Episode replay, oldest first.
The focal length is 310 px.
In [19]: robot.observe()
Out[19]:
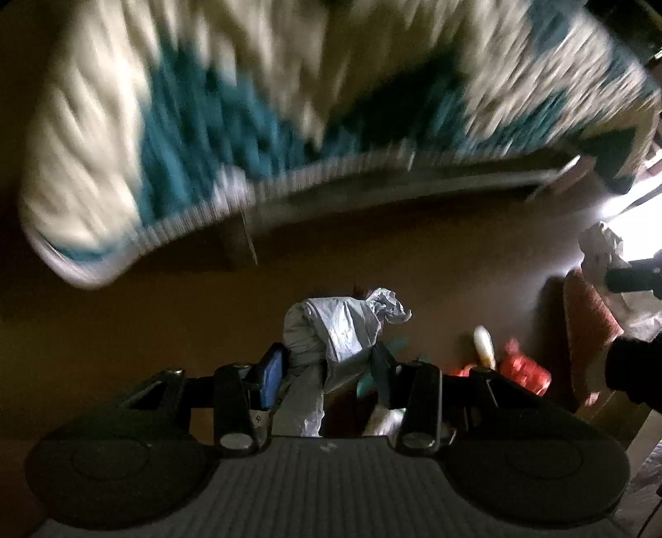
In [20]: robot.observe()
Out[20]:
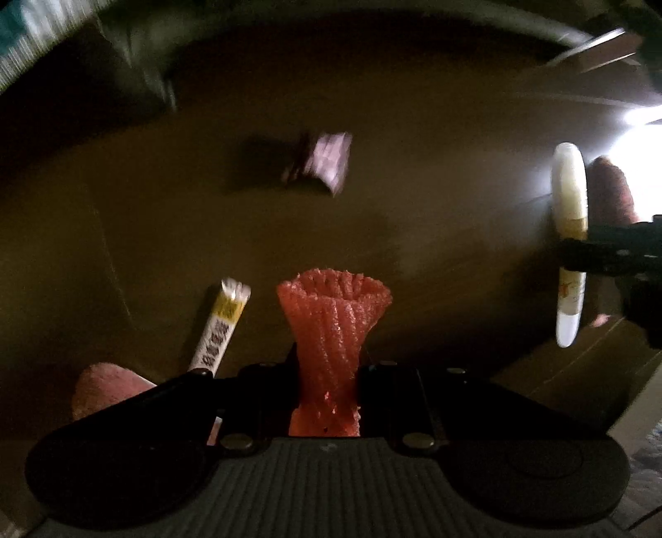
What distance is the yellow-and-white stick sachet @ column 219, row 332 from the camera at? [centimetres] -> 26.5 centimetres
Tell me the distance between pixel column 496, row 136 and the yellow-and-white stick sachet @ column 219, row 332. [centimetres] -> 35.9 centimetres
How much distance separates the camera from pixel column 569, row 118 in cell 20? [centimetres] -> 31.2 centimetres
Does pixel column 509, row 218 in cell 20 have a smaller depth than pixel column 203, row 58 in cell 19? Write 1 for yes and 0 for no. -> 0
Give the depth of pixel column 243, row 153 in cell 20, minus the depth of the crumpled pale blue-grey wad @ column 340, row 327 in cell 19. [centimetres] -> 12.6 centimetres
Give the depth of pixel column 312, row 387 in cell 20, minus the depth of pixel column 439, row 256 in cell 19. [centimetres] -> -31.6 centimetres
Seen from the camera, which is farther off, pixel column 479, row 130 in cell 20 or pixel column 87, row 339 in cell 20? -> pixel column 479, row 130 in cell 20
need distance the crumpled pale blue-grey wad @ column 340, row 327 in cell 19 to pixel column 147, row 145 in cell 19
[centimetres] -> 12.2 centimetres
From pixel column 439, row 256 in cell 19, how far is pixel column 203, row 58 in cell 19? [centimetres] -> 38.4 centimetres
